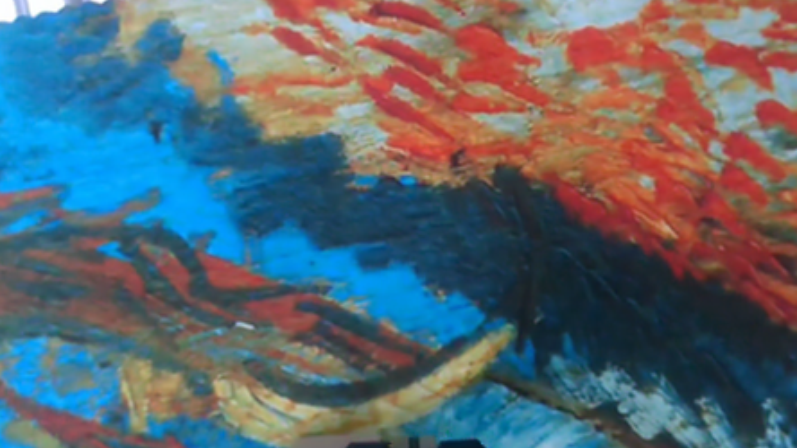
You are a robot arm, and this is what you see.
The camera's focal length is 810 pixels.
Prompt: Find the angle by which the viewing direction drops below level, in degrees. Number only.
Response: 87

